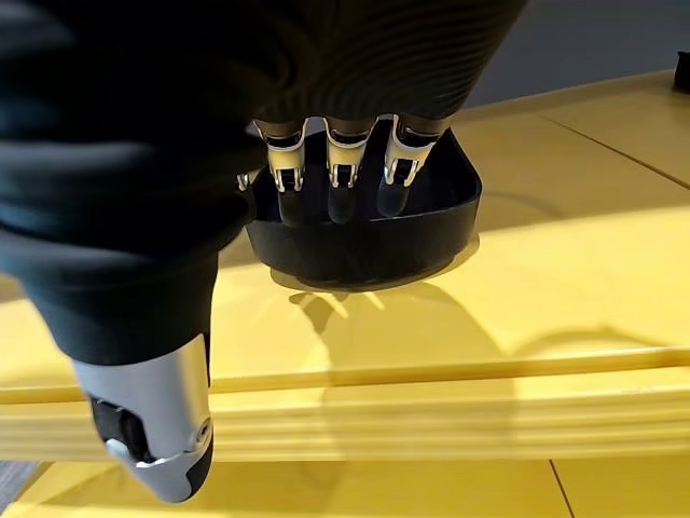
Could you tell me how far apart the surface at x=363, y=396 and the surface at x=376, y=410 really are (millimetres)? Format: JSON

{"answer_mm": 7}

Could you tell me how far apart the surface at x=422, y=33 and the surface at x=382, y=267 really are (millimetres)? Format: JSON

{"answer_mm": 125}

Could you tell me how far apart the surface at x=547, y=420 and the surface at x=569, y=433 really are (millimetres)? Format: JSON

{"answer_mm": 9}

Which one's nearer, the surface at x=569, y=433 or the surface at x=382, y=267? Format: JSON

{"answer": "surface at x=569, y=433"}

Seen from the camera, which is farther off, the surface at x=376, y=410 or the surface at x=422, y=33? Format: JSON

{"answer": "surface at x=376, y=410"}

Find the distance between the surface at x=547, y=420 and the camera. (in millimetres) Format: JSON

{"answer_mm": 117}

